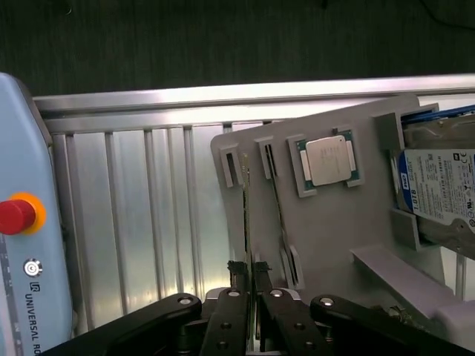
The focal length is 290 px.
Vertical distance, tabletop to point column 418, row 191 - 5.4 cm
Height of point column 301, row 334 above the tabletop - 21.9 cm
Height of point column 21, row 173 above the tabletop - 4.2 cm
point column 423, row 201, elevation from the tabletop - 5.9 cm
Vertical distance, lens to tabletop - 29.5 cm
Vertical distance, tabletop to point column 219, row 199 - 0.0 cm
